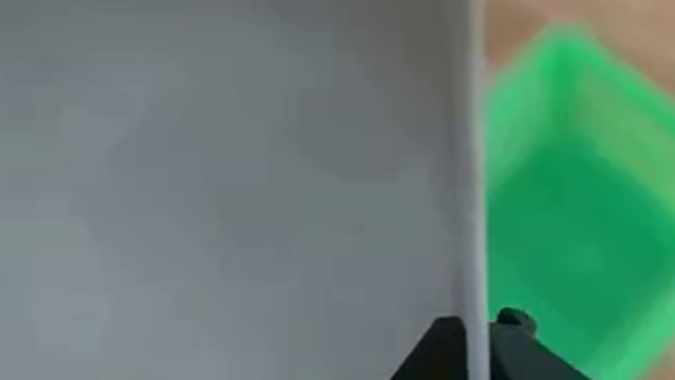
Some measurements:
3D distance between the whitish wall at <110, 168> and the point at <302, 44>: 0.063 meters
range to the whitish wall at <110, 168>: 0.194 meters
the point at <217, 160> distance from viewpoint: 0.188 meters
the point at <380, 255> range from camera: 0.176 meters
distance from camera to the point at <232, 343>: 0.179 meters
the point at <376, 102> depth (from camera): 0.183 meters
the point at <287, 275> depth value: 0.179 meters
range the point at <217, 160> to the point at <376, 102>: 0.046 meters
